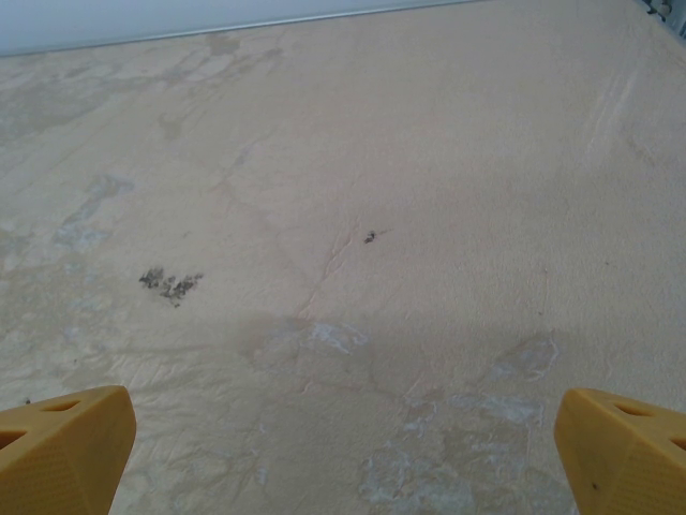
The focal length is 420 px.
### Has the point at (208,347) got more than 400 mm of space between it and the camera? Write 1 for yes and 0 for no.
0

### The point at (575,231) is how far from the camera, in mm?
197

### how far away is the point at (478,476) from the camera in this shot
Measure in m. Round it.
0.14

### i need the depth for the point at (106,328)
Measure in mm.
191

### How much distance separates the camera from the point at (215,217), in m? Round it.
0.23

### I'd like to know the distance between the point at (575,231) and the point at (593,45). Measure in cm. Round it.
18

